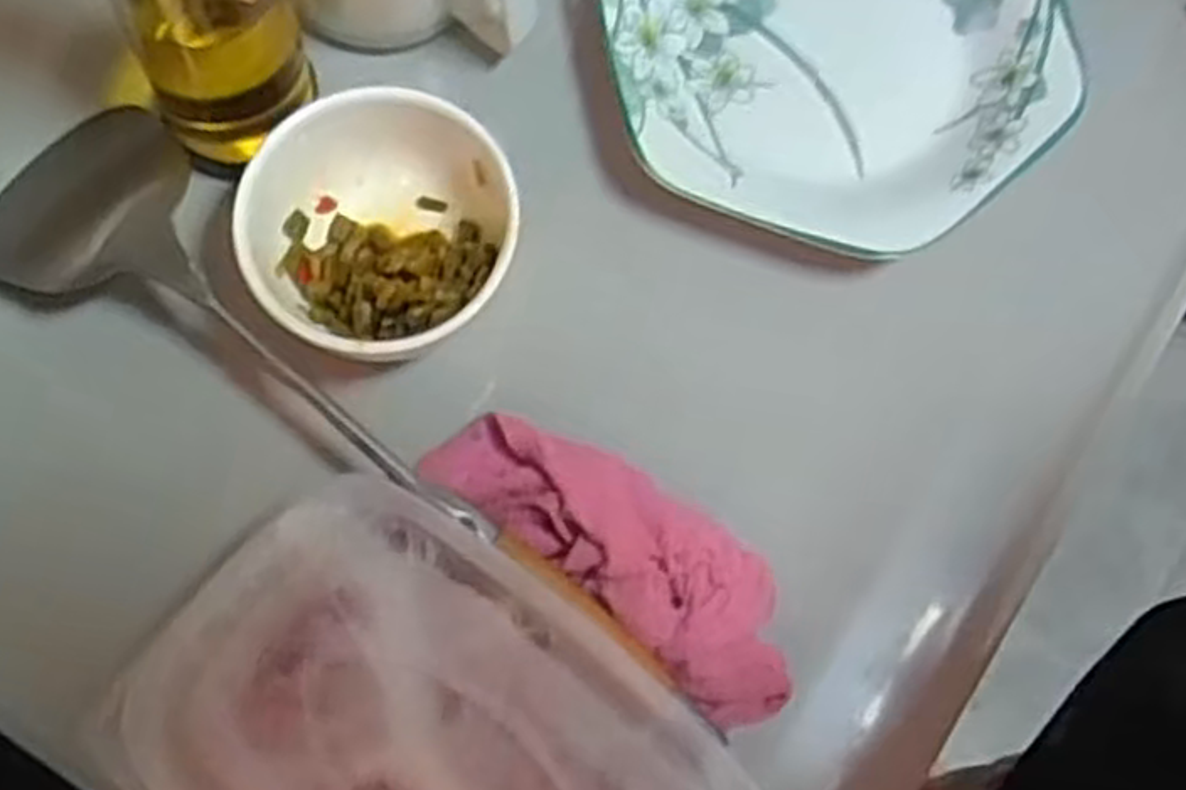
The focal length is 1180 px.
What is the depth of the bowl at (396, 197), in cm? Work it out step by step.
Edge pixels: (231, 224), (520, 224)
True span ≈ 11.9 cm
Span in pixels = 520 − 231 = 289 px
Distance = focal length × true span / span in pixels = 1180 × 11.9 / 289 = 48.6 cm
